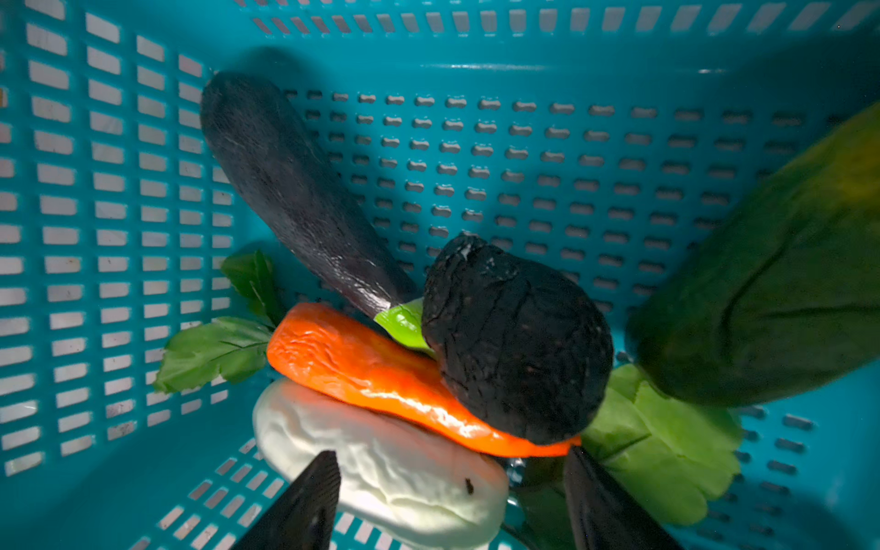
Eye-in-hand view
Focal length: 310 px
**The eggplant located at (x=276, y=167) is the target. How far do I shift sideways and vertically to align? Roughly is fine. Spell it out.**
left by seven centimetres, up by seven centimetres

**How far must the jaws travel forward to reach the level of the eggplant located at (x=276, y=167)? Roughly is fine. Spell it out.**
seven centimetres

**how far is the carrot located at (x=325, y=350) off the gripper centerline, left or right? Roughly is fine. Spell it out.**
left by five centimetres

